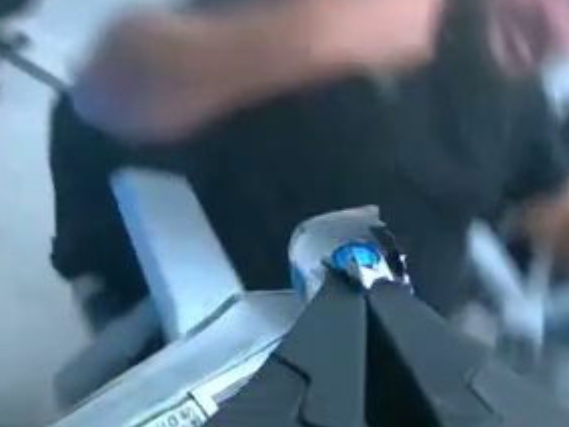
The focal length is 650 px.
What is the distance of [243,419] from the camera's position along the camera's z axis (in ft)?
0.20

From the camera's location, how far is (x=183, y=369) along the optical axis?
0.11 meters

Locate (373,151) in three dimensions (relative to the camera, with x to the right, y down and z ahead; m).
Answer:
(0.103, -0.072, 0.745)

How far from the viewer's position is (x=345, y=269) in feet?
0.35

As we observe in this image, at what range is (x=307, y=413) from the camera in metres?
0.06

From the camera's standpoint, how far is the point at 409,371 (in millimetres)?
75

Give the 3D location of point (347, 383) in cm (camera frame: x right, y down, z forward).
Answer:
(0.7, 1.8, 7.0)

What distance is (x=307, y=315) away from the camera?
0.09 m

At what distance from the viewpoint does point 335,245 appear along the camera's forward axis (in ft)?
0.37

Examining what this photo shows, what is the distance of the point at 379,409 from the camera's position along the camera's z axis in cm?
9.0

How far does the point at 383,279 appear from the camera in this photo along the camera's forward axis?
0.10 m

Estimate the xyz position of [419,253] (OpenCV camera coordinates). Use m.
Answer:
(0.167, 0.049, 0.794)
